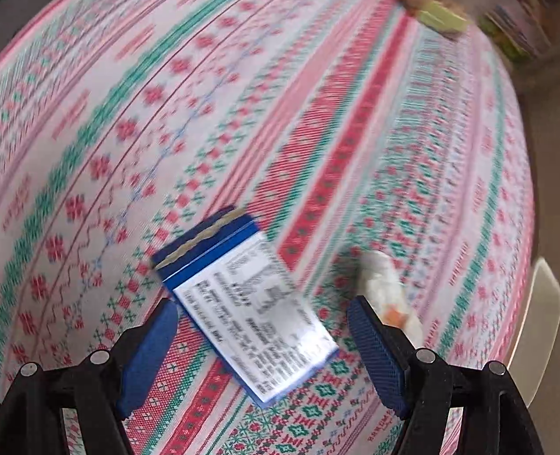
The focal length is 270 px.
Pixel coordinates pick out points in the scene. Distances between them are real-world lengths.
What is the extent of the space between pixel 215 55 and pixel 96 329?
0.628 feet

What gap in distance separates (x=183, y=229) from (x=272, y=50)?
0.458 ft

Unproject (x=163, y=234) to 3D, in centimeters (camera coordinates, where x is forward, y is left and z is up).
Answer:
(14.0, 6.4, -0.4)

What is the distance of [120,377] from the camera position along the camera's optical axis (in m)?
0.061

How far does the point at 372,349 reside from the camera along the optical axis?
3.49 inches

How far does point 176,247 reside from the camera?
14.1 cm

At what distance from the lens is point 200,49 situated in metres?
0.154

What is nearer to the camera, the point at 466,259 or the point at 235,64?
the point at 235,64

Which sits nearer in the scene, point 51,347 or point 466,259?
point 51,347

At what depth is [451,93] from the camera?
0.216m

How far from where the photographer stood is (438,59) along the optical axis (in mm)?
219

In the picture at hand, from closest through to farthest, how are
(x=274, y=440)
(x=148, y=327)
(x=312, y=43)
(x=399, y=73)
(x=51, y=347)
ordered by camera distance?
(x=148, y=327)
(x=51, y=347)
(x=274, y=440)
(x=312, y=43)
(x=399, y=73)

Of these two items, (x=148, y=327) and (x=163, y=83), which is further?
(x=163, y=83)

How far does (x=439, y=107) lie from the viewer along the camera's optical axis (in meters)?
0.207

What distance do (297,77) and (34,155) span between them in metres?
0.190

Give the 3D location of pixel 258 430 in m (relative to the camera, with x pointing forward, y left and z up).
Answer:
(0.141, 0.012, -0.133)

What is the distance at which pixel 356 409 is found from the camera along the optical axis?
0.159 metres

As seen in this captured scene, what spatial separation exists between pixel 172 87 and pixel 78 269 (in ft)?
0.412

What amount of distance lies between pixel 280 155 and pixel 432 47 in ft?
0.789

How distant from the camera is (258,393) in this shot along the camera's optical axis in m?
0.126

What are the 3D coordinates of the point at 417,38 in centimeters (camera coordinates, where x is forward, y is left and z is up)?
(21.5, -15.3, 20.4)

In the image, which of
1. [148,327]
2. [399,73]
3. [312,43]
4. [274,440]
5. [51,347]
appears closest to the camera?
[148,327]

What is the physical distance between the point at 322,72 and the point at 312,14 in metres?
0.072
